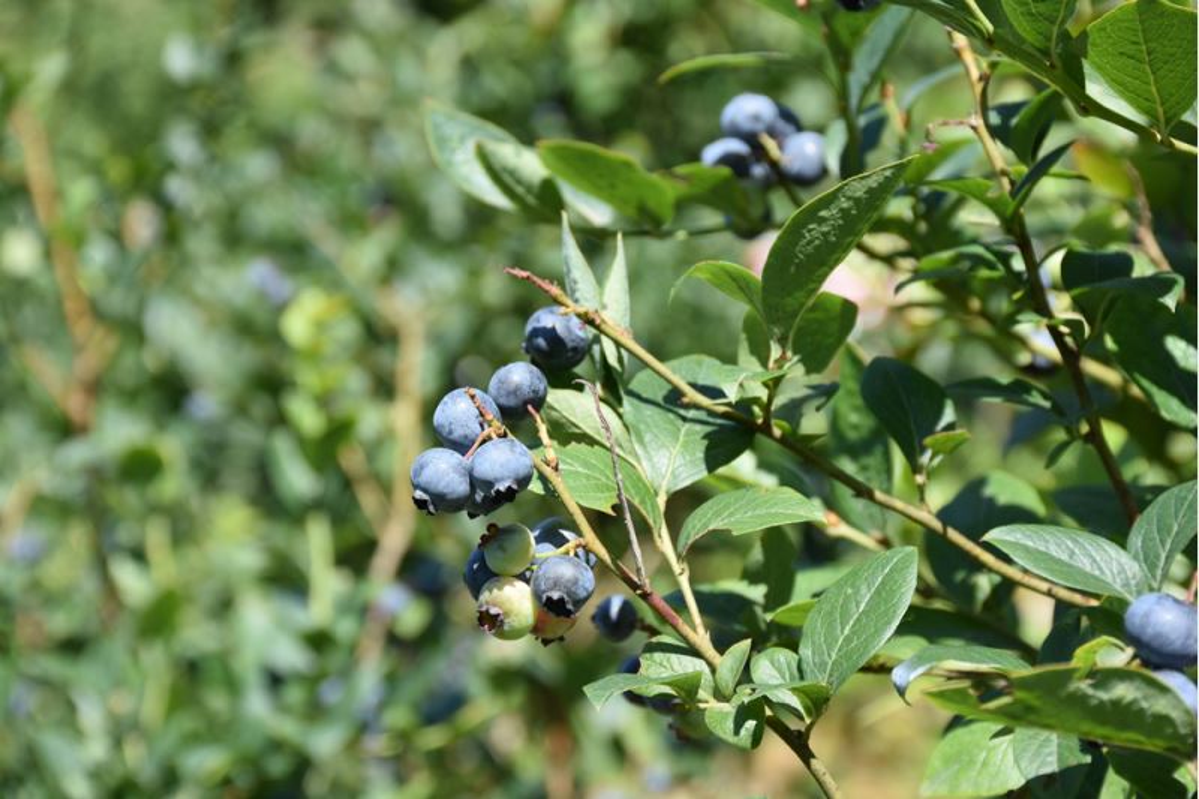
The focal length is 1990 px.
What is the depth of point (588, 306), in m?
0.387
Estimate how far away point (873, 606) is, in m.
0.359
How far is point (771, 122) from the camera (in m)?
0.479
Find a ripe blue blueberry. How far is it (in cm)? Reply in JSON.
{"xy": [499, 472], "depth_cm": 34.8}
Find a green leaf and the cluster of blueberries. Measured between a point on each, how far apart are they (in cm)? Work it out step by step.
Green leaf: at (822, 243), depth: about 37.0 cm
Cluster of blueberries: at (481, 429), depth: about 36.4 cm
Offset across the image: about 7.2 cm
Depth offset = 37.0 - 36.4 = 0.6 cm
Total distance = sqrt(offset across the image^2 + depth offset^2) = sqrt(7.2^2 + 0.6^2) = 7.2 cm
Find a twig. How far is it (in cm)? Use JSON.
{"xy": [807, 453], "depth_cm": 40.0}
